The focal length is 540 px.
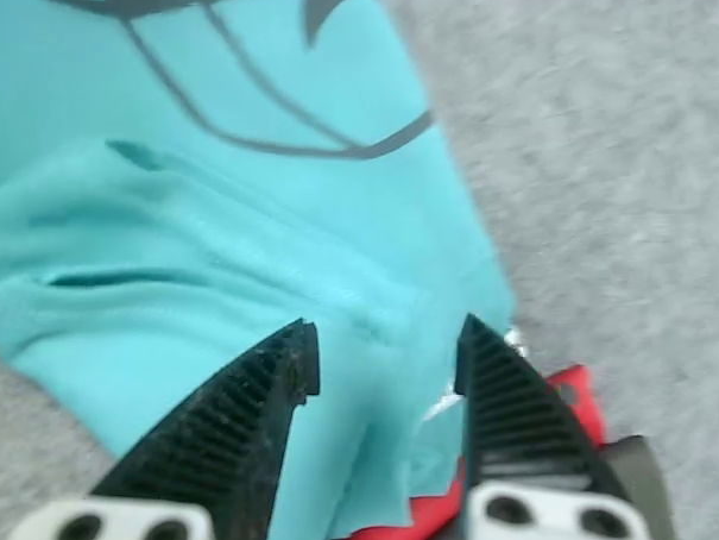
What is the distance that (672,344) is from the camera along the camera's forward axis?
238 mm

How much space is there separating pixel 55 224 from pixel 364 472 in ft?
0.41

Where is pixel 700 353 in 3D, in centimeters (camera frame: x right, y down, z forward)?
(15.2, 3.7, 24.5)

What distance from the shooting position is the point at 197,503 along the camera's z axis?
0.08 m

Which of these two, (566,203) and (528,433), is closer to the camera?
(528,433)

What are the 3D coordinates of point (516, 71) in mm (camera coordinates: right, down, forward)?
(53, -67, 184)

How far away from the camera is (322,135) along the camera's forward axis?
16.5cm

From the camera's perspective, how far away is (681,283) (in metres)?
0.23

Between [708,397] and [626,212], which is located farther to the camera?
[708,397]

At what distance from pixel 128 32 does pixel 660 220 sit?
0.662ft

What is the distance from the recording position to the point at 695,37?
0.676 feet

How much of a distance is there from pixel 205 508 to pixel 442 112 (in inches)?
5.53

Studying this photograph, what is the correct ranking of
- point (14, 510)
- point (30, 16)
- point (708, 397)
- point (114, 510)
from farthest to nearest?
point (708, 397) > point (14, 510) > point (30, 16) > point (114, 510)

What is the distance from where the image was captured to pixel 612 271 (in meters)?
0.22

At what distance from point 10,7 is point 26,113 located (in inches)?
1.01

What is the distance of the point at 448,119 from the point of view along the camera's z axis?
179 mm

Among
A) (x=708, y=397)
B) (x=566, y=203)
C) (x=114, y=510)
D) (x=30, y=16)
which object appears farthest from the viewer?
(x=708, y=397)

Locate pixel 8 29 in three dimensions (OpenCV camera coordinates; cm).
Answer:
(-8.8, -6.0, 13.2)

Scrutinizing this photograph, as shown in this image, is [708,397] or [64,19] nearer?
[64,19]

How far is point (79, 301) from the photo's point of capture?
15.1cm

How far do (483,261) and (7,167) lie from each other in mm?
148

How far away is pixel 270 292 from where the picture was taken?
168mm

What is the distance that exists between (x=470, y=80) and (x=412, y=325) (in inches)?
3.28
